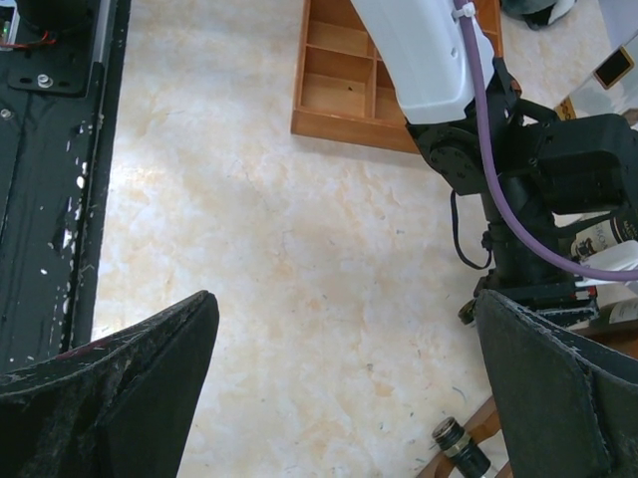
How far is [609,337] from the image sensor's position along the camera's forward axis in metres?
0.36

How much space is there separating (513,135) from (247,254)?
0.28m

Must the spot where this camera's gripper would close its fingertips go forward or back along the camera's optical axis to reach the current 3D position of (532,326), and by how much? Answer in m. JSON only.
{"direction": "back", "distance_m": 0.044}

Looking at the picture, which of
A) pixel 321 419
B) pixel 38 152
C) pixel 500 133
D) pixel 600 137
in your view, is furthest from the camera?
pixel 38 152

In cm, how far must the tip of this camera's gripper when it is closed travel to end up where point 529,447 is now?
7.0

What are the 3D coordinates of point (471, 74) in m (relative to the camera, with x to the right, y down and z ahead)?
(0.099, -0.107, 0.272)

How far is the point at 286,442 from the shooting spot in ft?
1.34

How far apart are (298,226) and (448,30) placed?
10.59 inches

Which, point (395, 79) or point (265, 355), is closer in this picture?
point (395, 79)

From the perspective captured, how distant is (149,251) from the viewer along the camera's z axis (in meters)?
0.45

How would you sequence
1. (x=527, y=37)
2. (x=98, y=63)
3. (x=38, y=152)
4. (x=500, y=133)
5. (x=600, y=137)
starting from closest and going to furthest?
(x=600, y=137)
(x=500, y=133)
(x=38, y=152)
(x=98, y=63)
(x=527, y=37)

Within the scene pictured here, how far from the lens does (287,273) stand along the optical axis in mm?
459

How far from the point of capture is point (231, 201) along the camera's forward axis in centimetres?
47.5

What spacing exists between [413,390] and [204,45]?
46.5 cm

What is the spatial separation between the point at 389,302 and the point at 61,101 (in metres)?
0.41

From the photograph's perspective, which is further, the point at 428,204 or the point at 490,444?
the point at 428,204

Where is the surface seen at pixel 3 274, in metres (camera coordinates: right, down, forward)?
(-0.286, 0.032, 0.417)

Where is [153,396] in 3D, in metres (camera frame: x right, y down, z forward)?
(-0.038, 0.037, 0.103)

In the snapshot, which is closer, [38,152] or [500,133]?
[500,133]

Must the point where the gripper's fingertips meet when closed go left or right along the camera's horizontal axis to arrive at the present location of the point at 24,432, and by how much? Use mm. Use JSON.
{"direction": "left", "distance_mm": 52}

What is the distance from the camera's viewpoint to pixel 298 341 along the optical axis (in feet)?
1.44

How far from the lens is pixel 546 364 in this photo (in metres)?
0.09

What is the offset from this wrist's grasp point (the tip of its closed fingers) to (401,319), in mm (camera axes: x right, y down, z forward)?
(79, 65, 312)

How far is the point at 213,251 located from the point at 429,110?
264 millimetres

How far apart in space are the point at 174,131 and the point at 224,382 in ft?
0.90

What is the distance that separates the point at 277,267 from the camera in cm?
45.9

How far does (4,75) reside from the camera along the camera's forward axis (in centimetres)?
47.4
